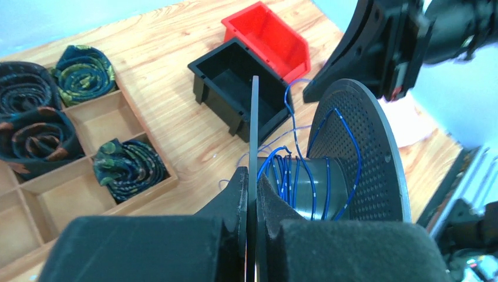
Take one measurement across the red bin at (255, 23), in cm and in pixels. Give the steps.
True size ≈ 19.5 cm
Edge pixels: (232, 14), (310, 65)
Apparent size = √((310 - 232)² + (65 - 14)²) = 93 px
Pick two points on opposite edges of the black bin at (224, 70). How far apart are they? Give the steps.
True size ≈ 18.3 cm
Edge pixels: (204, 55), (277, 127)
Apparent size = √((277 - 204)² + (127 - 55)²) = 103 px
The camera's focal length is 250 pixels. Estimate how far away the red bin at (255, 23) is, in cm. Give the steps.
Depth = focal length × true size / apparent size = 250 × 19.5 / 93 = 52.4 cm
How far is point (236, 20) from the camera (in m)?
0.510
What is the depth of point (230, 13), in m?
0.618
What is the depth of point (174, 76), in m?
0.500
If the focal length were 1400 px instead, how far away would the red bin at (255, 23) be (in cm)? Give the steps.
Depth = focal length × true size / apparent size = 1400 × 19.5 / 93 = 293.5 cm
